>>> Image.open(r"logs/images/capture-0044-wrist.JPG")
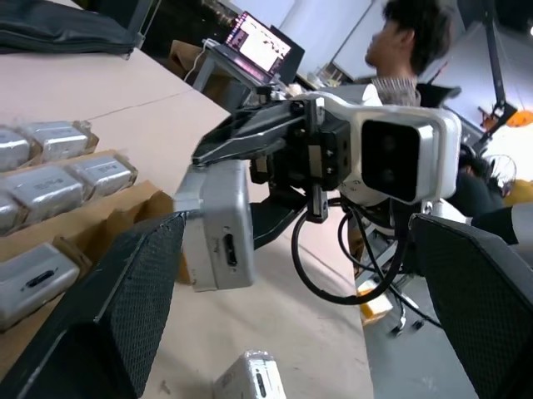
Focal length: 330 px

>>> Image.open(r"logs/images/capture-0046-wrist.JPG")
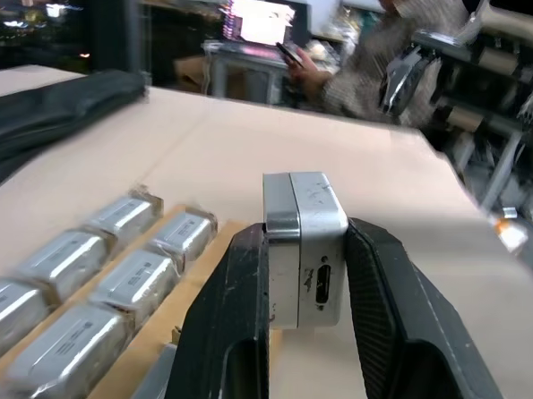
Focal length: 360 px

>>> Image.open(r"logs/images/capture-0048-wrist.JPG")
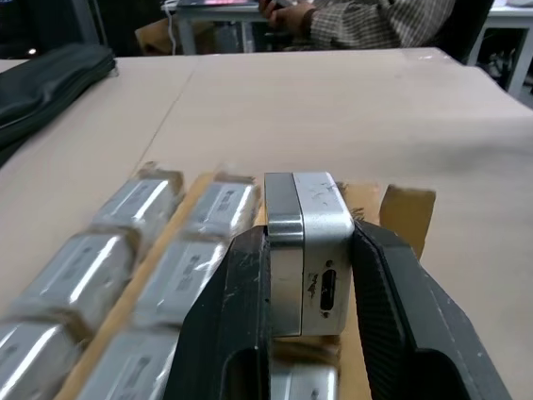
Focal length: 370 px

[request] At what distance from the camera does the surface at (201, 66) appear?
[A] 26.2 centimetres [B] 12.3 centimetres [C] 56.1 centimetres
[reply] C
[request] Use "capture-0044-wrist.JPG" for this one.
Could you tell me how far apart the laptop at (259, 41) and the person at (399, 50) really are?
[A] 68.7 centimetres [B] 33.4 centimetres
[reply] A
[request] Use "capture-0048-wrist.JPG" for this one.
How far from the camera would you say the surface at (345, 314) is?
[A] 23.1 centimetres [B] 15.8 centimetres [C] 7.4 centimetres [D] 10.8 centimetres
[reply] D
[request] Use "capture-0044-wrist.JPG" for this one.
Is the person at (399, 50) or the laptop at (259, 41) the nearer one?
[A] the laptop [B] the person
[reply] B
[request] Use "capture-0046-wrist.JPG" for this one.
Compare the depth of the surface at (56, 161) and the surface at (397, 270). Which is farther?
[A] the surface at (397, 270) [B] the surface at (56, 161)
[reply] B
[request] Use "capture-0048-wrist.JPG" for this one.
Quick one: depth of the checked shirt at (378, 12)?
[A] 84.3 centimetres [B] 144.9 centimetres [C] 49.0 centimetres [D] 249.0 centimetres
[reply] A
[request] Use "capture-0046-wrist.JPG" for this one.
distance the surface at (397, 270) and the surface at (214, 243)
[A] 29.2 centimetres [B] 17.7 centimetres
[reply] B
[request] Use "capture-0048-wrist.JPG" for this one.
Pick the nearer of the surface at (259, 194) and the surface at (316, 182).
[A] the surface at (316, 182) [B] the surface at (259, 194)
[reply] A
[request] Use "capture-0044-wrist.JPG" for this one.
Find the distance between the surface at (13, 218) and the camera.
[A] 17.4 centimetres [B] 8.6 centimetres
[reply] A
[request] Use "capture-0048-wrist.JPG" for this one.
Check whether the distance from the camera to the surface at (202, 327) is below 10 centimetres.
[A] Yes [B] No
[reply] A
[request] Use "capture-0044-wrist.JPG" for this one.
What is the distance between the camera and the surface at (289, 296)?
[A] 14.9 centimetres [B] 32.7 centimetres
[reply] B
